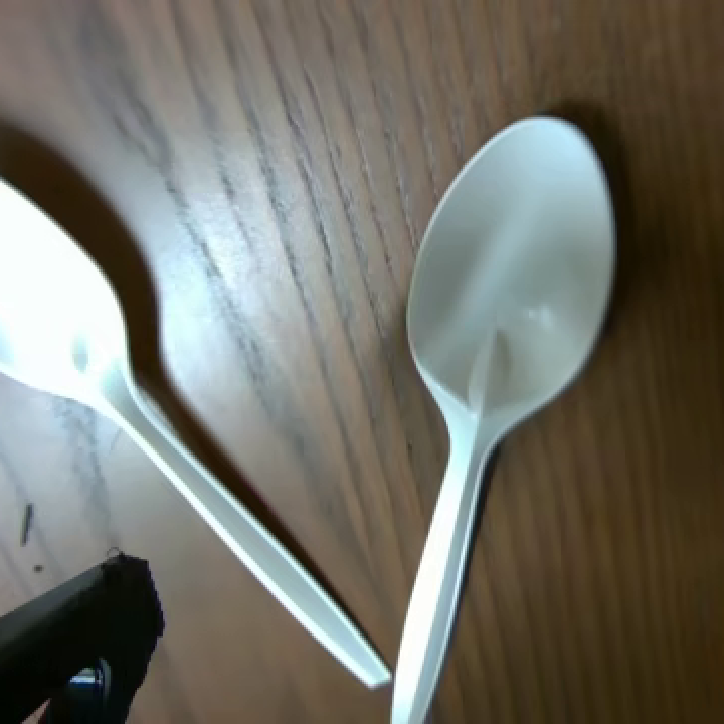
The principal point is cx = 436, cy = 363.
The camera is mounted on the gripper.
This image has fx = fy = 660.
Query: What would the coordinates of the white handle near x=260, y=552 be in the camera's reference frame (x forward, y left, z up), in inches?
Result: (6.6, 1.8, -1.9)
